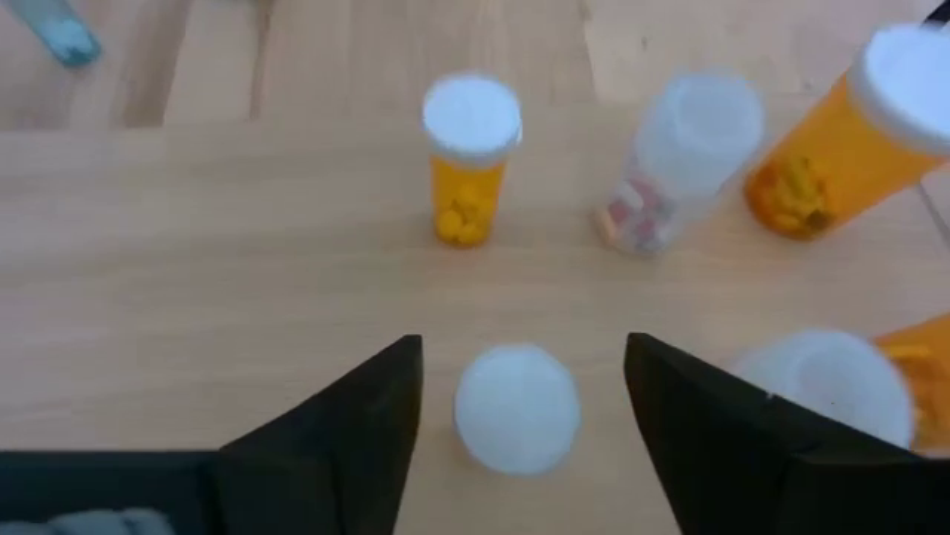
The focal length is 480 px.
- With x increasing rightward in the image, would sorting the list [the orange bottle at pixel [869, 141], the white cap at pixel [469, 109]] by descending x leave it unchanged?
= yes
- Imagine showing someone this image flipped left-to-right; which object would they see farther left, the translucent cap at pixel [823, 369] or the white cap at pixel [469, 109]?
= the translucent cap
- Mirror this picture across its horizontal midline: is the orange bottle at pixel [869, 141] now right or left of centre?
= right
